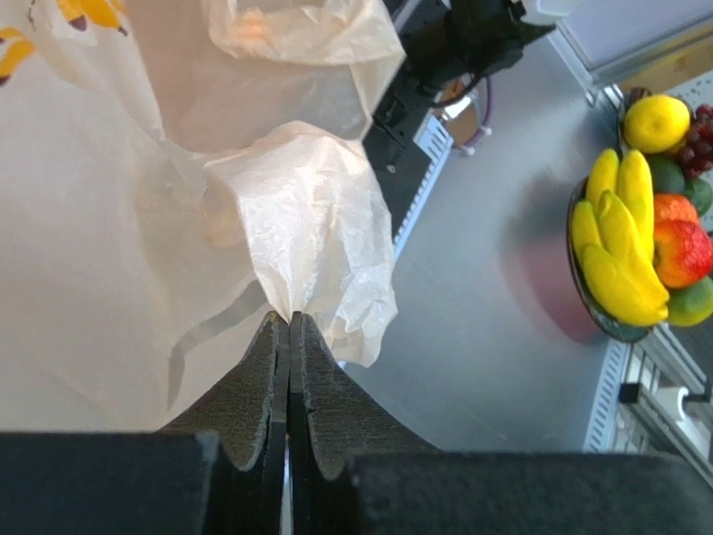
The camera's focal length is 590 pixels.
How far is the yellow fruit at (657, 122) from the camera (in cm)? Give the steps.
True size ~ 7.9 cm
Edge pixels: (657, 95), (657, 153)
Size in pixels = 153 - 95 = 58 px
Depth = focal length * true size / size in pixels = 590 * 7.9 / 58 = 80.4 cm
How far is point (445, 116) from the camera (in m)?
0.626
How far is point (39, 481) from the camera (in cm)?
3.2
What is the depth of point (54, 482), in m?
0.032
